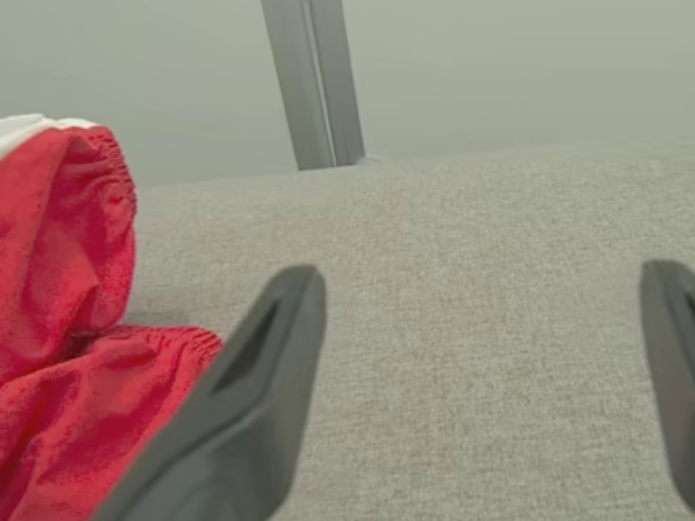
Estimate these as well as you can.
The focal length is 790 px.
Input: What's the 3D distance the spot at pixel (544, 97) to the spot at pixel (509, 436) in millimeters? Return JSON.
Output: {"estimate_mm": 501}
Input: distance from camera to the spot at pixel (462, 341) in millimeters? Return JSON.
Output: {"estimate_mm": 312}
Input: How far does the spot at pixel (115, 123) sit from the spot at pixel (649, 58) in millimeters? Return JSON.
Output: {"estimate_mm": 491}
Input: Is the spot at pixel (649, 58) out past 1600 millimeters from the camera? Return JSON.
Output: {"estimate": false}
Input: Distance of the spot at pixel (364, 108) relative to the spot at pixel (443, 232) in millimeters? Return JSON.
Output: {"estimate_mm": 361}
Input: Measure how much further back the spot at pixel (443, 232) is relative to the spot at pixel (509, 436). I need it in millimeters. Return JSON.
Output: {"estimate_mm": 123}
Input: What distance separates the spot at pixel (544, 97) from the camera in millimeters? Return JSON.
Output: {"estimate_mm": 705}
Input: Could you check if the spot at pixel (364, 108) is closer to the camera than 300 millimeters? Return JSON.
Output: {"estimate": false}
